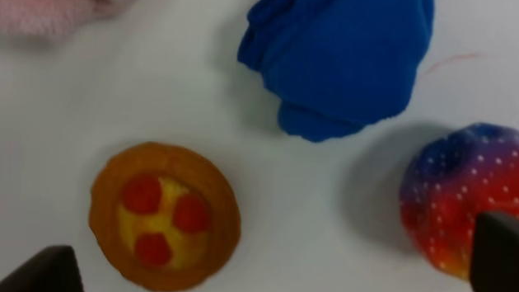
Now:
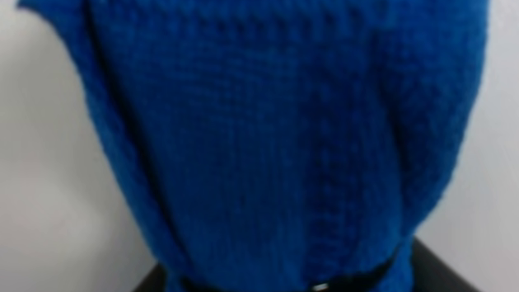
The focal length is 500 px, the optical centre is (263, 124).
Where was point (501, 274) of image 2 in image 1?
[499, 55]
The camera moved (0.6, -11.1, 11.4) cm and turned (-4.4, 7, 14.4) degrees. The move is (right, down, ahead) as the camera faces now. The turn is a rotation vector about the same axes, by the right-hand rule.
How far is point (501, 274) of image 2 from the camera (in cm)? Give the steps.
Same point in image 1: (499, 55)
Lens distortion: small
Without the rotation = (499, 55) rotated by (4.4, -7, -14.4) degrees = (404, -28)
Disparity in y = -28 − 274 = -302 px
Pixels from centre = -28 − 124 = -152 px
Depth = (focal length × move down − pixels from centre × move ahead) ÷ disparity = (500 × (-11.1) − (-152) × 11.4) ÷ (-302) = (-5550 − (-1732.8)) ÷ (-302) = -3817.2 ÷ (-302) = 12.6 cm
